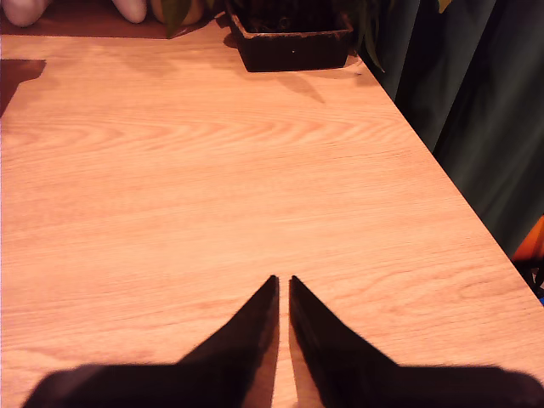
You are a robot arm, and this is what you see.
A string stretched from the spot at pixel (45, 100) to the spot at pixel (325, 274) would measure 303 mm.
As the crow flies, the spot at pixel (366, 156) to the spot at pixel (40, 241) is 253 mm.
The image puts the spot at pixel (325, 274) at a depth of 248 mm.
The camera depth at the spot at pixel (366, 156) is 333 mm.
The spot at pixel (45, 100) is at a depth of 359 mm.
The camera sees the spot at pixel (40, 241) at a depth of 251 mm.
